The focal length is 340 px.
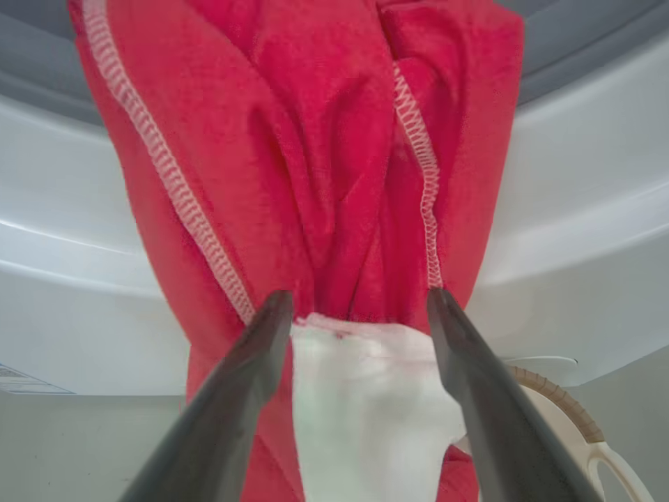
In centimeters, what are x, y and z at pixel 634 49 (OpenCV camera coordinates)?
(9.6, -6.4, 9.7)

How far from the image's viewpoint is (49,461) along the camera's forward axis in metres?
0.347

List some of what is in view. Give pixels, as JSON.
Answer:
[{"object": "white band", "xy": [365, 390]}]

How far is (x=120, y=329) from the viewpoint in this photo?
0.747 feet

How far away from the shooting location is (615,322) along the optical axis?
0.720 feet

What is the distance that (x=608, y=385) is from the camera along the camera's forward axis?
15.36 inches

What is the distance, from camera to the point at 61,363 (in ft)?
0.927

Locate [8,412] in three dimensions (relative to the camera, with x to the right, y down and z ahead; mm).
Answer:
(-346, 171, 372)

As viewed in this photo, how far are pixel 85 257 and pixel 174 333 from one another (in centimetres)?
8.3

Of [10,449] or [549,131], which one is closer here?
[549,131]

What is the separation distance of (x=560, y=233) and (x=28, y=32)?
9.67 inches

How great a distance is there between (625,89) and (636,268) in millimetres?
104

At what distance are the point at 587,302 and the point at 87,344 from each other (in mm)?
331

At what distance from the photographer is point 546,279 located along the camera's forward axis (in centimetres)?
17.2

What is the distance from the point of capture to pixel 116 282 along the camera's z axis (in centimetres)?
19.0

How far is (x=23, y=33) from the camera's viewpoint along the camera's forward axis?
0.441ft

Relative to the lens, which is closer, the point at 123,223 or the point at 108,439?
the point at 123,223

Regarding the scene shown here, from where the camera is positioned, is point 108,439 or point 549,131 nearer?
point 549,131
